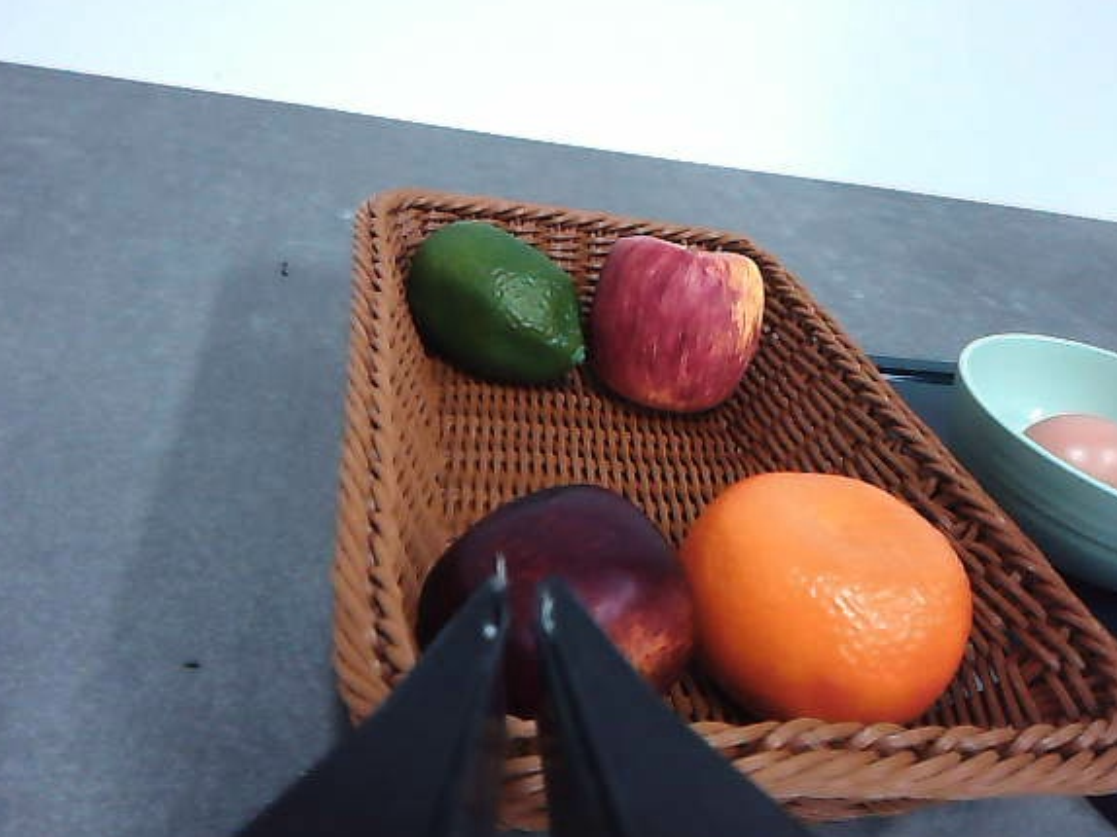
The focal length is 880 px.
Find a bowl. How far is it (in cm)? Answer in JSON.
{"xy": [1032, 470], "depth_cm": 31.8}
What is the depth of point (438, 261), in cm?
35.9
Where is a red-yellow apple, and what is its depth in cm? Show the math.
Pixel: (678, 320)
Edges: (590, 310), (758, 343)
Apparent size = sqrt((758 - 590)^2 + (343 - 310)^2) = 171 px
Real size: about 6.9 cm
Depth = focal length * real size / apparent size = 880 * 6.9 / 171 = 35.5 cm
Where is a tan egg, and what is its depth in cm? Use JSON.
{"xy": [1082, 450], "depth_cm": 38.8}
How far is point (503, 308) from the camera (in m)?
0.35
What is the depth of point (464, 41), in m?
0.68
